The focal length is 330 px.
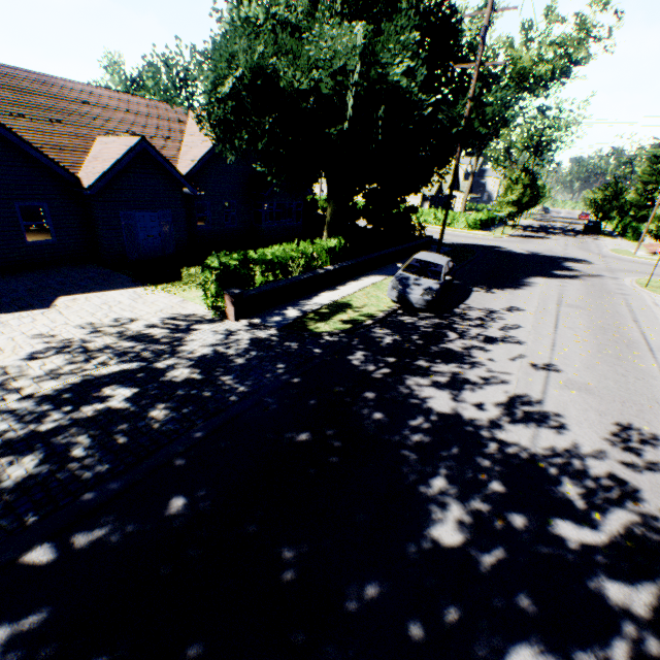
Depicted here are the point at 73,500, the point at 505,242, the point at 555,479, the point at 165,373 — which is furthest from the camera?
the point at 505,242

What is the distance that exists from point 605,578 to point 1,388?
1062cm

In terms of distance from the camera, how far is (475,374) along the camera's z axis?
8.55 meters

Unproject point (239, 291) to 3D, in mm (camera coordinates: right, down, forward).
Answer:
(-2777, -1190, 10156)

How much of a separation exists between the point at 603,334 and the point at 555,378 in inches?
199

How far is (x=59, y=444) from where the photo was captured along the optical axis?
211 inches

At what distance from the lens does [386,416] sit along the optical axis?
266 inches

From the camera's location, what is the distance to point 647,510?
5.17 metres

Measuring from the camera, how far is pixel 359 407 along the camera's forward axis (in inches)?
273

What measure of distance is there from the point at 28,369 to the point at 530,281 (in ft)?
69.7

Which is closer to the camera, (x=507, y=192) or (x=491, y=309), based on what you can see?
(x=491, y=309)

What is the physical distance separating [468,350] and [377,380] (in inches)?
141

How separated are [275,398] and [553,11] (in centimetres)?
4194

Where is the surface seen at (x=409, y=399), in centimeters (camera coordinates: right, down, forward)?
(178, 155, 734)

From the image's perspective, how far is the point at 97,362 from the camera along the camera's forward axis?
306 inches

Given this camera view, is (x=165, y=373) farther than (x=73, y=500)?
Yes

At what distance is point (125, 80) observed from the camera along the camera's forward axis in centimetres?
6888

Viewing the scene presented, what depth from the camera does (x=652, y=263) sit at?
2702cm

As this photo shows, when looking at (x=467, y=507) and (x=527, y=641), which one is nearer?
(x=527, y=641)

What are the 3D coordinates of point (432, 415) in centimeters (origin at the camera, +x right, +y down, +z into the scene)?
(215, 178, 690)

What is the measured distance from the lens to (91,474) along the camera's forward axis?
16.2 ft

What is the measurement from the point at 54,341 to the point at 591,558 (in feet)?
38.2

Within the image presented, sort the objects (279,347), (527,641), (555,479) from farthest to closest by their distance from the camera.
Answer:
(279,347) → (555,479) → (527,641)
